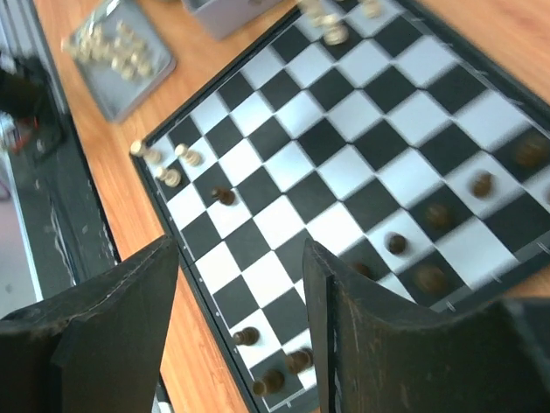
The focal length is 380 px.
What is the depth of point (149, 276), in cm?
11.1
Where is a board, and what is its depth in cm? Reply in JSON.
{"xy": [351, 133], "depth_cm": 32.1}
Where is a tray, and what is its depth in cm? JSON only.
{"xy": [119, 94], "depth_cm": 48.8}
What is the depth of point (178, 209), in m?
0.38
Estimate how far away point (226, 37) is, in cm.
43.8
